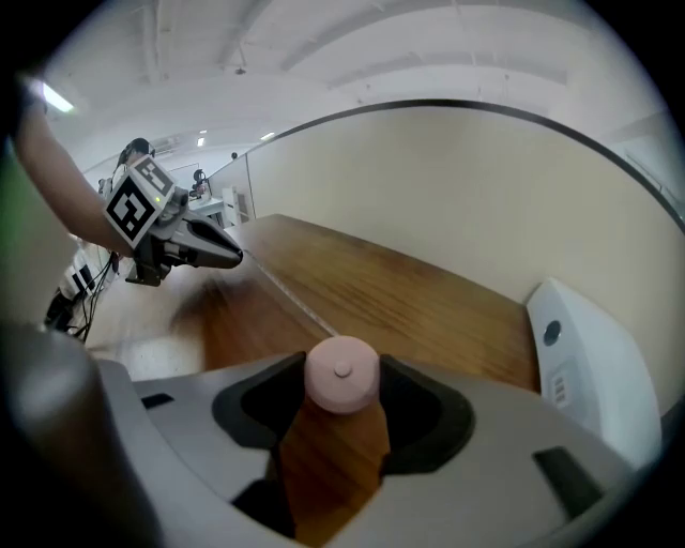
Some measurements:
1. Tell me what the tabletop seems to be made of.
It seems to be made of brown wood or a wood-look laminate.
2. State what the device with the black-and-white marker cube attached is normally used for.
Gripping and picking up objects
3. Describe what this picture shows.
A gripper holds a small round pink object with a thin strip stretching from it across a wooden table toward another gripper bearing black-and-white markers, with a white device by a partition on the right.
4. What's the depth to the small round pink tape measure seen at (343, 375)? Don't use digits.
nine centimetres
